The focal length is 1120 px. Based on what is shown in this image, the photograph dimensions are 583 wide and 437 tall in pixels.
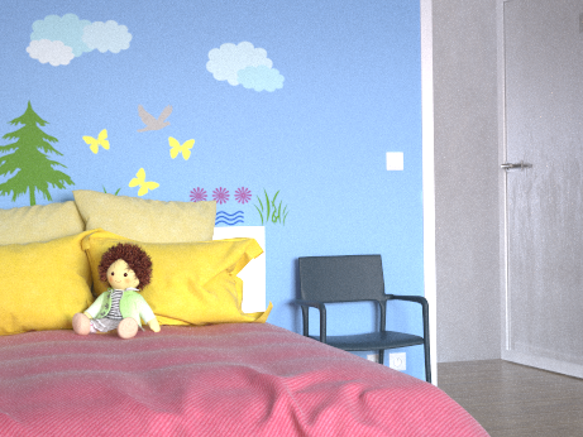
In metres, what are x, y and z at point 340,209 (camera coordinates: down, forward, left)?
(-0.04, 4.95, -0.22)

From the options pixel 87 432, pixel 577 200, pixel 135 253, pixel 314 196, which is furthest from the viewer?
pixel 577 200

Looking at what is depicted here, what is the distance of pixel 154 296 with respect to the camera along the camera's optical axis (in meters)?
3.99

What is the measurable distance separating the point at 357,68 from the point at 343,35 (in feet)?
0.52

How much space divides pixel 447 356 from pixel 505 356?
3.99 feet

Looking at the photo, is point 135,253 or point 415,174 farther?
point 415,174

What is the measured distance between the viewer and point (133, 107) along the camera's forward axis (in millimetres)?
4690

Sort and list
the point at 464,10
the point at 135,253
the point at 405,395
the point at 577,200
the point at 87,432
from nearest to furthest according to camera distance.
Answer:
the point at 87,432 → the point at 405,395 → the point at 135,253 → the point at 577,200 → the point at 464,10

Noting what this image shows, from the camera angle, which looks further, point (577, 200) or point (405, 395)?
point (577, 200)

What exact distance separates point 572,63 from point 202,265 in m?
2.48

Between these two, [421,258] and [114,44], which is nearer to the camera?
[114,44]

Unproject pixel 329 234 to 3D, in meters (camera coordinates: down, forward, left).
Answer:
(0.07, 4.94, -0.17)

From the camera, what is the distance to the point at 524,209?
19.8 feet

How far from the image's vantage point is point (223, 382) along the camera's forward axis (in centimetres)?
284

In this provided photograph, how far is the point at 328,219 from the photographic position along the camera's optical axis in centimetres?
494

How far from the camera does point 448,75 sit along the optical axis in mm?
7320

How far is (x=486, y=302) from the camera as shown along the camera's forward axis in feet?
22.5

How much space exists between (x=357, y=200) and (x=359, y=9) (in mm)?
851

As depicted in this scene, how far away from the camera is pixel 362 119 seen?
16.3 ft

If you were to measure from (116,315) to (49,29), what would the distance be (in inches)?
54.0

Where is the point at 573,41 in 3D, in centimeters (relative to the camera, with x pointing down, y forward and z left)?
(-90, 556, -142)

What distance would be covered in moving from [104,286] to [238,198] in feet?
3.11

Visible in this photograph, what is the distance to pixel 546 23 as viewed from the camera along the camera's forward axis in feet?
19.0
